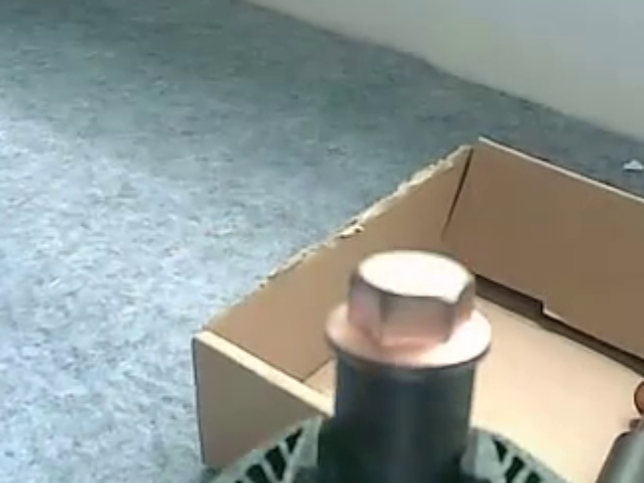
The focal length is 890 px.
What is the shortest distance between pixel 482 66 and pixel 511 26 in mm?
32

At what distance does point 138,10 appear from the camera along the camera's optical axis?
1.914 ft

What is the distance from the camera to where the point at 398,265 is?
4.28 inches

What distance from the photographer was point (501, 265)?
339mm

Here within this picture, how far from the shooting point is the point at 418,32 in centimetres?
53.3

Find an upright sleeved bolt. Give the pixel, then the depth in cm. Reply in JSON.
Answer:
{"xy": [410, 319], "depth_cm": 10.3}

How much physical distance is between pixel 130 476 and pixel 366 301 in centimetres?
18.9

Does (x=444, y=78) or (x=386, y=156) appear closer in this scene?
(x=386, y=156)

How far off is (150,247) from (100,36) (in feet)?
0.726

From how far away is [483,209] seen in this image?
0.341 metres

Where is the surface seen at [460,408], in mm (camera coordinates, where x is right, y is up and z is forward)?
(17, -20, 108)

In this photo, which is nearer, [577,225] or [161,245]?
[577,225]

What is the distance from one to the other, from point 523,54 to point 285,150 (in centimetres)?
15.2

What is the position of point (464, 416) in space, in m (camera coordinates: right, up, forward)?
(0.017, -0.022, 0.109)

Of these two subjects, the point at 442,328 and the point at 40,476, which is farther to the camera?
the point at 40,476

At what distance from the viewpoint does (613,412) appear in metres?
0.294

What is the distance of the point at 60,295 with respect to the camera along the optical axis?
344 millimetres

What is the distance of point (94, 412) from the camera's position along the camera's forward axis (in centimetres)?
29.5
